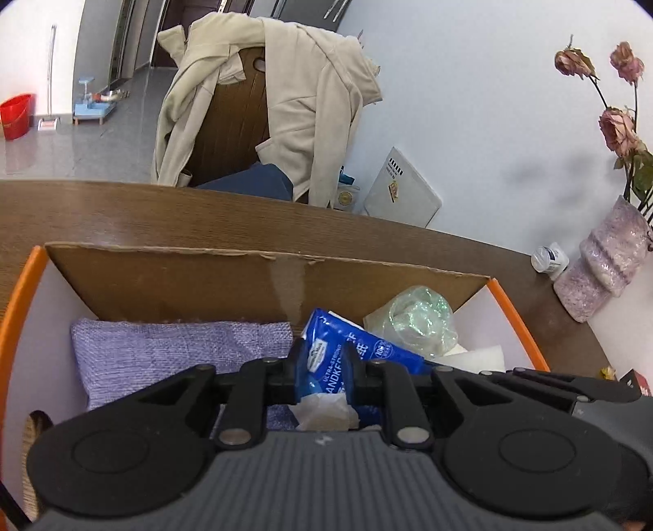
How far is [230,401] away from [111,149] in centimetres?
211.8

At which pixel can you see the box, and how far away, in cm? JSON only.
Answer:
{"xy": [261, 282], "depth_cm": 16.8}

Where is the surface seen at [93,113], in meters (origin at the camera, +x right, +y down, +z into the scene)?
(-1.716, -1.179, 1.526)

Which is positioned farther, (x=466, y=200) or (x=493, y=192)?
(x=466, y=200)

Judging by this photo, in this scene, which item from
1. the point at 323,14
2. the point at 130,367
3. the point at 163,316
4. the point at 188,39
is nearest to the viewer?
the point at 130,367

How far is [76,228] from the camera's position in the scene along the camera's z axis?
19.5cm

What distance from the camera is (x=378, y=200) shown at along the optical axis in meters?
1.273

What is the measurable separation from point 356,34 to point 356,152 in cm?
100.0

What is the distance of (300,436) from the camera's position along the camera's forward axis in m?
0.061

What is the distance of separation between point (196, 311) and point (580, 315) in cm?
61.0

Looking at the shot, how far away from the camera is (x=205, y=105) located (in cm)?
60.0

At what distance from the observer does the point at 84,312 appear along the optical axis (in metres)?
0.133

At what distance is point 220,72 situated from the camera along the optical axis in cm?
57.7

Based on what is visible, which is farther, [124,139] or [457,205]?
[124,139]

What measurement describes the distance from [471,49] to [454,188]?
0.537 m

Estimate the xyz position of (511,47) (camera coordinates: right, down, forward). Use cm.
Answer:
(57.2, -69.1, 60.7)

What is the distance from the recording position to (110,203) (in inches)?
9.08

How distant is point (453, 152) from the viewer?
2.921 ft
